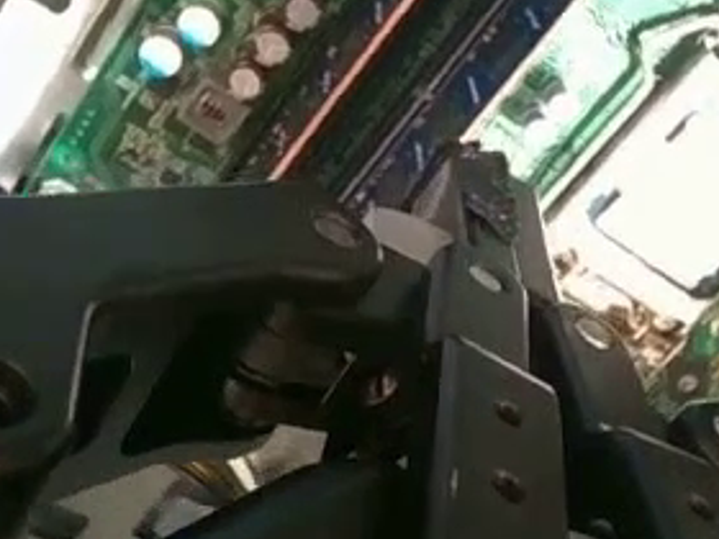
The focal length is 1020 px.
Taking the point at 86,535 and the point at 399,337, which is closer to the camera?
the point at 399,337

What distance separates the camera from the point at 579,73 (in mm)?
207

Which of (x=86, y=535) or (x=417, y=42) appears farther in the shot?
(x=86, y=535)

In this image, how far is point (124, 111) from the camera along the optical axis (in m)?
0.213

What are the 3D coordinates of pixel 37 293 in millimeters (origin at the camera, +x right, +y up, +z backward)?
(-25, -2, -82)

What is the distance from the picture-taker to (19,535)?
7.4 centimetres

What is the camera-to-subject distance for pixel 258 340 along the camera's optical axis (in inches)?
4.19

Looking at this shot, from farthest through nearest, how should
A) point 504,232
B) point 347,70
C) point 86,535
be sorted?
point 86,535, point 347,70, point 504,232

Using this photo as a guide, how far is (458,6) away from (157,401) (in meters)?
0.118

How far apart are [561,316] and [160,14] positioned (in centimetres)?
11.4

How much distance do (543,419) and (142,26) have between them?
139mm

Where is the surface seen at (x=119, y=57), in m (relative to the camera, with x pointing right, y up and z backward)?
(-0.048, 0.043, -0.207)

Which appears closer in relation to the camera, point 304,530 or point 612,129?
point 304,530

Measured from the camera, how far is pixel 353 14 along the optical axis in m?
0.190

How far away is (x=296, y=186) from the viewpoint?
0.115 m

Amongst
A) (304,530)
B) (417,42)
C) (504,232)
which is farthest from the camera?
(417,42)

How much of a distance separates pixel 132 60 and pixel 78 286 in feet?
0.433

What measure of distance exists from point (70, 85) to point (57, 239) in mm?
140

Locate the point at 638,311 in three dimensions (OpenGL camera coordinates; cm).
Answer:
(6.6, -1.0, -23.5)

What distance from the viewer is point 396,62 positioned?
0.651ft

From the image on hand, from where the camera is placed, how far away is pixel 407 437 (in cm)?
9.1

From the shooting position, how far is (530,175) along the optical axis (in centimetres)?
21.9

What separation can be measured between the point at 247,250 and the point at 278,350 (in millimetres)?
14
